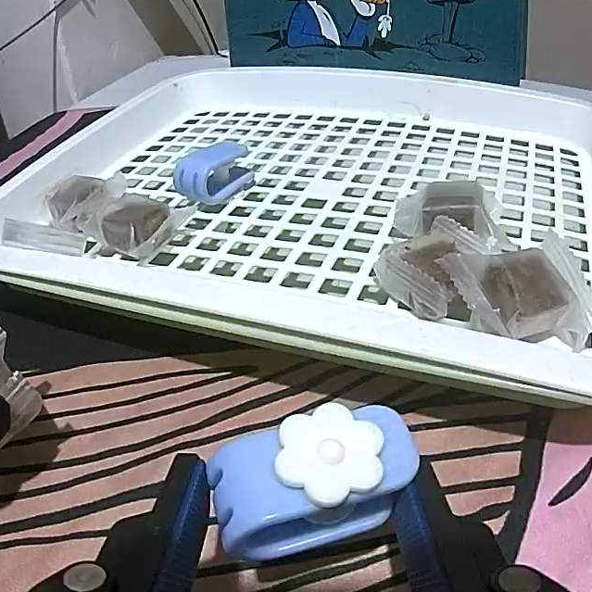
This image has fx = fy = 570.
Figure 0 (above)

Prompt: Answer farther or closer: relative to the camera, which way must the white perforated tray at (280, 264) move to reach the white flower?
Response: Closer

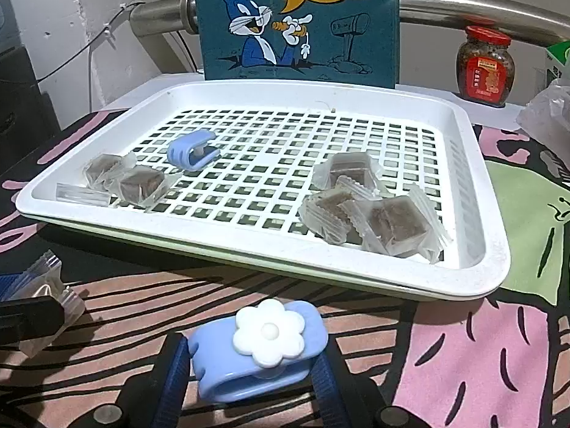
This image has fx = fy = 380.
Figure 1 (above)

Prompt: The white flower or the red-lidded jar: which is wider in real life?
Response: The red-lidded jar

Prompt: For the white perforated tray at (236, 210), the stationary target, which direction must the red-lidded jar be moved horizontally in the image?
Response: Left

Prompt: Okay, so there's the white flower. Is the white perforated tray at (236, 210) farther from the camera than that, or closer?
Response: Farther

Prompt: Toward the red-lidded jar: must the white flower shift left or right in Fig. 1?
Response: Right

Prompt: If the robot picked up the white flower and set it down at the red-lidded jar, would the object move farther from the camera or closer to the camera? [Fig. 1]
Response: Farther

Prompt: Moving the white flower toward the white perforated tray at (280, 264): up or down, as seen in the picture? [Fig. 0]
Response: Up

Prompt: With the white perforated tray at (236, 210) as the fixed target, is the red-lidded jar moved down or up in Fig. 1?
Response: Down

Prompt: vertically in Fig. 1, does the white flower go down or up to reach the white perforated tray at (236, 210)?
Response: Up

